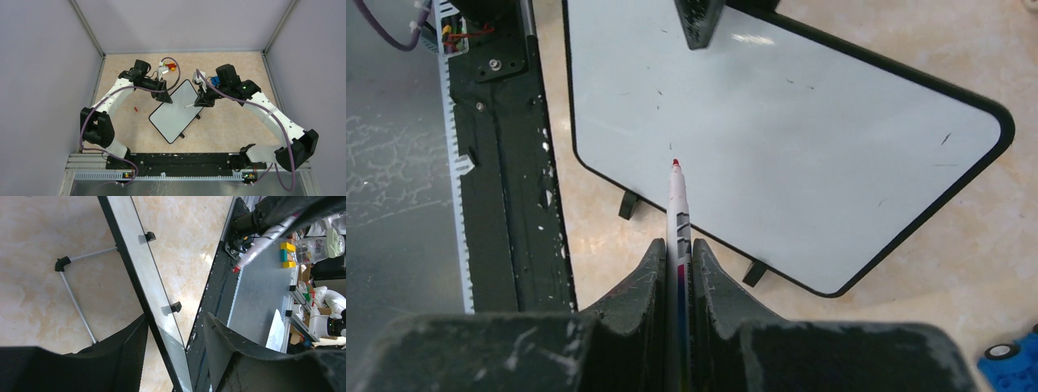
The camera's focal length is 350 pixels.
The whiteboard near (x=803, y=147) — depth?
[A] 240 mm [B] 627 mm [C] 388 mm
Answer: A
Using depth, how far is the marker near (x=678, y=203) from the surface at (x=964, y=201)?
[A] 335 mm [B] 663 mm [C] 169 mm [D] 85 mm
Answer: A
How far off is the whiteboard near (x=803, y=147) from the surface at (x=530, y=83)?
[A] 704 mm [B] 346 mm [C] 1434 mm
Answer: B
